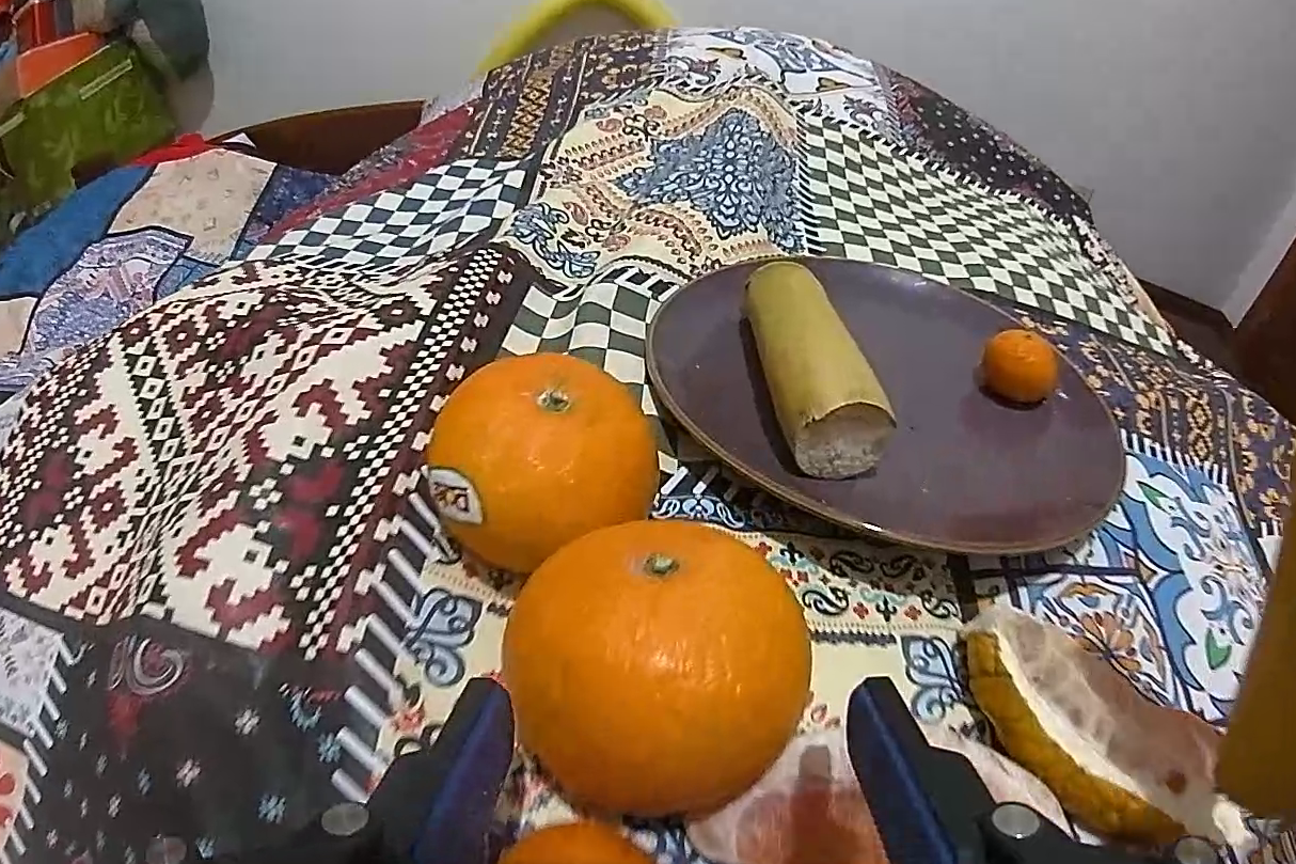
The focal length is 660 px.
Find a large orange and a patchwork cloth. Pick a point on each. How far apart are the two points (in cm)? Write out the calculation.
Large orange: at (656, 646), depth ≈ 11.7 cm
Patchwork cloth: at (240, 569), depth ≈ 14.8 cm
Gap across the image ≈ 11.5 cm
Depth gap = 14.8 - 11.7 = 3.1 cm
Straight-line distance = √(gap across the image² + depth gap²) = √(11.5² + 3.1²) = 11.9 cm
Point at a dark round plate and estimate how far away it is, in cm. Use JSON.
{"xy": [976, 473], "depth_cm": 22.1}
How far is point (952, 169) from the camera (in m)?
0.443
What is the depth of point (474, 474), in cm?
14.8
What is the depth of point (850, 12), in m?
1.009
